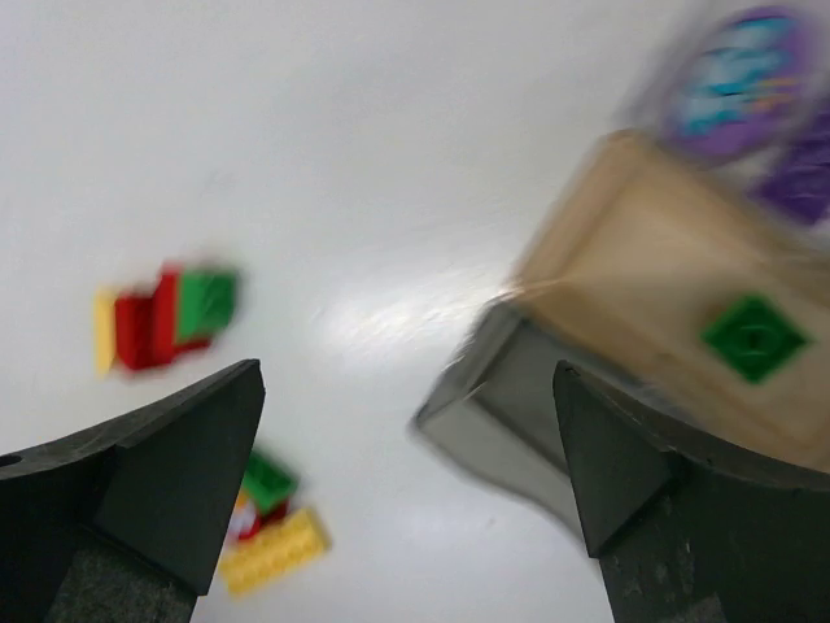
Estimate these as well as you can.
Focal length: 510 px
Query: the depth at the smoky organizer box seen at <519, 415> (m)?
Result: Close to 0.284 m.
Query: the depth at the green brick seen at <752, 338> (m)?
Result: Close to 0.231 m.
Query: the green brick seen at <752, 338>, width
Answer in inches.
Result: It measures about 1.3 in.
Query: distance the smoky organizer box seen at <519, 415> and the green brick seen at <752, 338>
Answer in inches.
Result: approx 4.7 in
